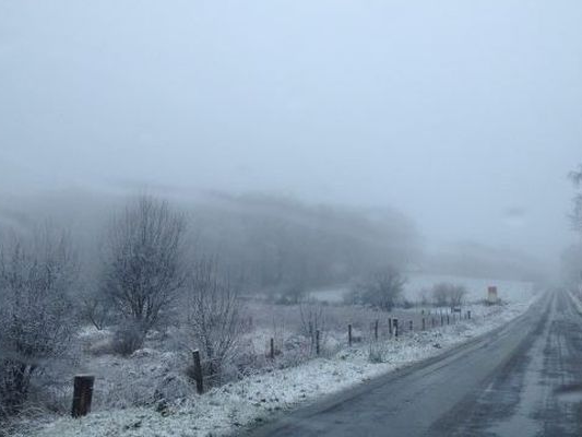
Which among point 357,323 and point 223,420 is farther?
point 357,323

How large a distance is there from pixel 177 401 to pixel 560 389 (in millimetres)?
8762

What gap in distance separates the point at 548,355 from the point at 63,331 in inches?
687

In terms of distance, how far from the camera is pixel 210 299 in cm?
1849

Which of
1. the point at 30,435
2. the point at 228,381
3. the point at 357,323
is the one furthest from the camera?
the point at 357,323

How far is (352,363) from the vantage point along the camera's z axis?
20.3 m

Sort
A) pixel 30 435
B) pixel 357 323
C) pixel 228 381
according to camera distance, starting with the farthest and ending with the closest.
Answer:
pixel 357 323 → pixel 228 381 → pixel 30 435

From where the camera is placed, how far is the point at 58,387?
14519mm

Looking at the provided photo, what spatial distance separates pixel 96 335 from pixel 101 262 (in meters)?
3.80

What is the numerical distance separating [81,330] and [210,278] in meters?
4.34

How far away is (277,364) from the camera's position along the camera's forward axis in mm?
19722

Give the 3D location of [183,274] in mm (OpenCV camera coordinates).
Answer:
(-5497, 2893, 32231)

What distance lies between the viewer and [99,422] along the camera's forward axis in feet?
35.9

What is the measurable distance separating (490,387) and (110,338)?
70.6 feet

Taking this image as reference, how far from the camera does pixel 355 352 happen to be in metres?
23.3

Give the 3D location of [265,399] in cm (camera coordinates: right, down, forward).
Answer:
(-54, 387, 1340)

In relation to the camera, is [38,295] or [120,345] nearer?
[38,295]

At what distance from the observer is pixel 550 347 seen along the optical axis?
26.8m

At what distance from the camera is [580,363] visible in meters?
20.4

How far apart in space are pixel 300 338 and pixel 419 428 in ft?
62.9

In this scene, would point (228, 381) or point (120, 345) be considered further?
point (120, 345)

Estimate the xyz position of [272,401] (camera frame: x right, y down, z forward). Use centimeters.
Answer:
(-39, 388, 1329)

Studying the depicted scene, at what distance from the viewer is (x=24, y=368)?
1355 cm
